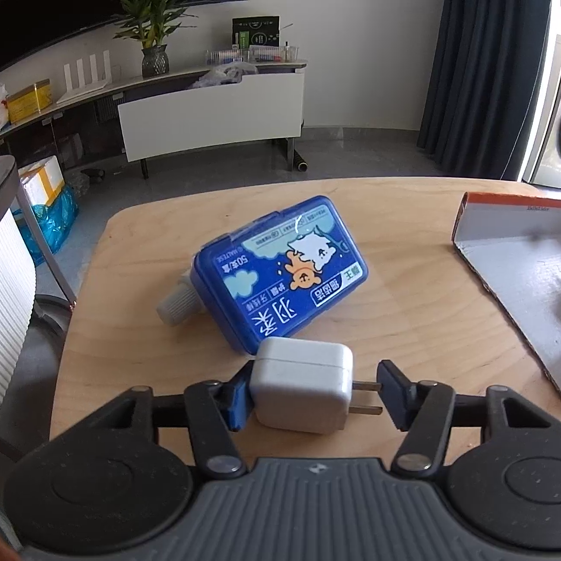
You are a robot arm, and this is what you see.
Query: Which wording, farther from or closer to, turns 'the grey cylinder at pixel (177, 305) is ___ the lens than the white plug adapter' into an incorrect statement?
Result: closer to
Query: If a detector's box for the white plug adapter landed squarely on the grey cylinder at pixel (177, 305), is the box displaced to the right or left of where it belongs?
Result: left
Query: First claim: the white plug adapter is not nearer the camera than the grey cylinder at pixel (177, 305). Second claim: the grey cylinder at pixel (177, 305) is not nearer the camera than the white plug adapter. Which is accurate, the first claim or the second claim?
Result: the second claim
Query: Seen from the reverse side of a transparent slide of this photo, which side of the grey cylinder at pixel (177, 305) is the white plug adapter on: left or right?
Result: left
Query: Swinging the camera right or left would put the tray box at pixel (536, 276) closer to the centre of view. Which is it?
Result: right
